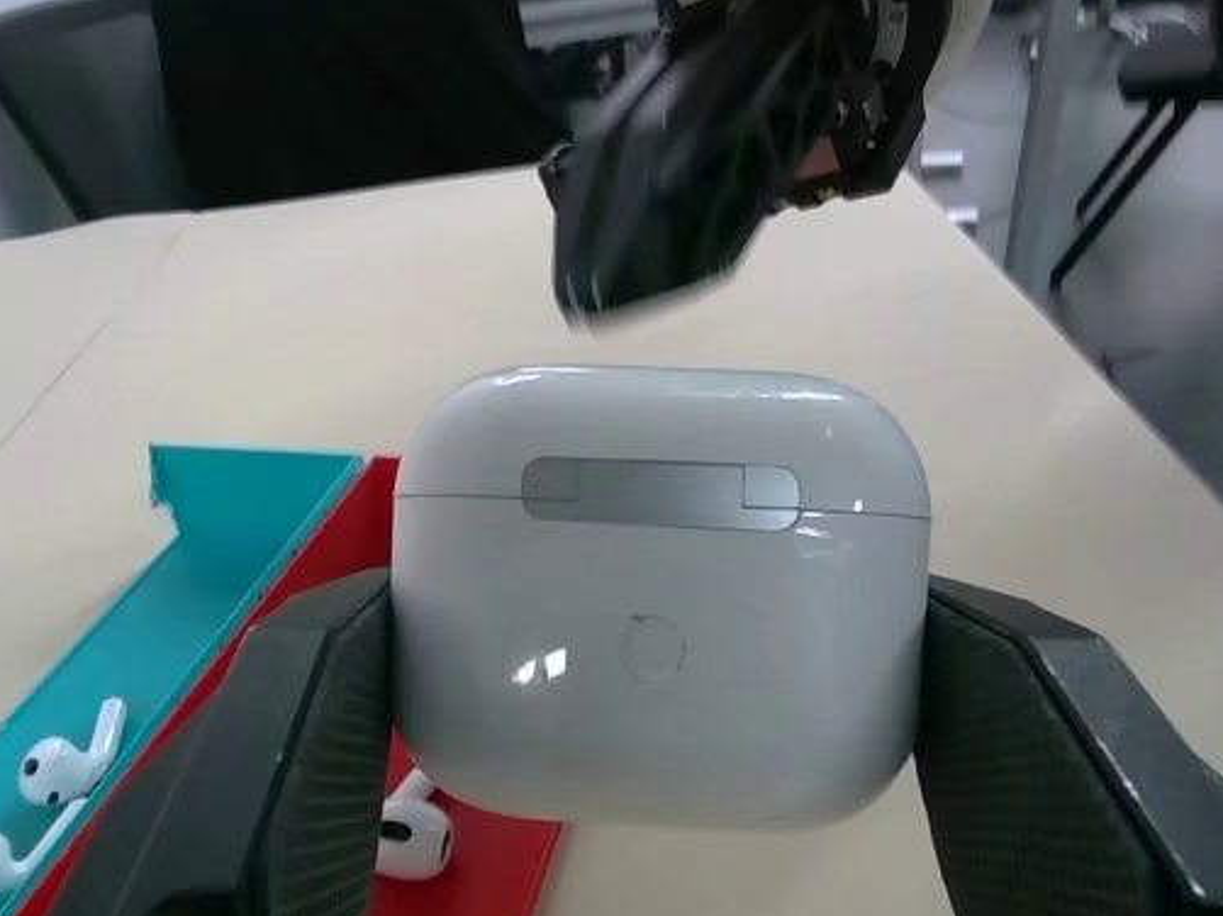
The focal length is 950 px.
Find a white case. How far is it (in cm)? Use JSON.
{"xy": [659, 598], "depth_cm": 8.9}
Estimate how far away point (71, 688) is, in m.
0.29
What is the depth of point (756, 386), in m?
0.09
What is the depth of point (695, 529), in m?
0.09
